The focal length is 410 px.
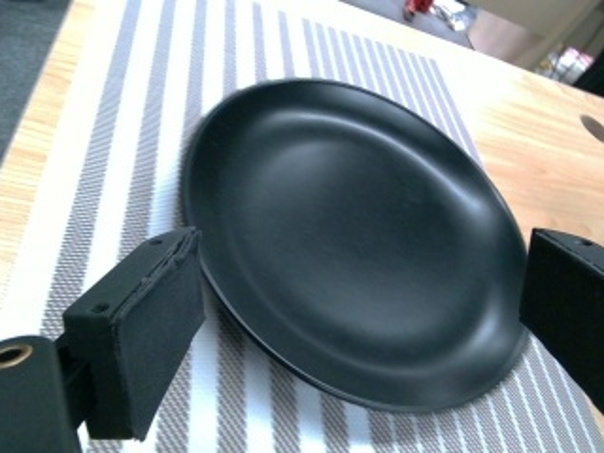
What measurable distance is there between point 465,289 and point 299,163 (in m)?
0.128

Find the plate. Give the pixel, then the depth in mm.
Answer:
(350,242), 237 mm

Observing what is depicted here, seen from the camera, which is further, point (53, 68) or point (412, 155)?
point (412, 155)

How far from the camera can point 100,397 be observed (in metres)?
0.068

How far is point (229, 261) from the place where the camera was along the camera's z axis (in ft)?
0.646

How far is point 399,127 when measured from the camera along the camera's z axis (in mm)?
288

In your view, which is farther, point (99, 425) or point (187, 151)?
point (187, 151)

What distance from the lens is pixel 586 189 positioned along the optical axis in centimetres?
38.2

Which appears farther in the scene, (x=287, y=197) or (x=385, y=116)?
(x=385, y=116)

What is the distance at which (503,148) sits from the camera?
0.369m

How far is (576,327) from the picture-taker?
79mm

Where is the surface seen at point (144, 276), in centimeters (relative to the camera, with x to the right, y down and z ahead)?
(-2.8, 0.9, 7.6)

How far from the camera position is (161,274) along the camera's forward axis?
0.256ft

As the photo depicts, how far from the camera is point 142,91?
0.247 meters

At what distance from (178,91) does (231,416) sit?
0.191 metres

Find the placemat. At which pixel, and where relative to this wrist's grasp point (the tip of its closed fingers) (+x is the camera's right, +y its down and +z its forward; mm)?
(116, 142), offset (-114, -52, 109)

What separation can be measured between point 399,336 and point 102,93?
0.211 metres

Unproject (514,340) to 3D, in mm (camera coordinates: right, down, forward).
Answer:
(112, 60, 208)

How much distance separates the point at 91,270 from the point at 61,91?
11.0cm
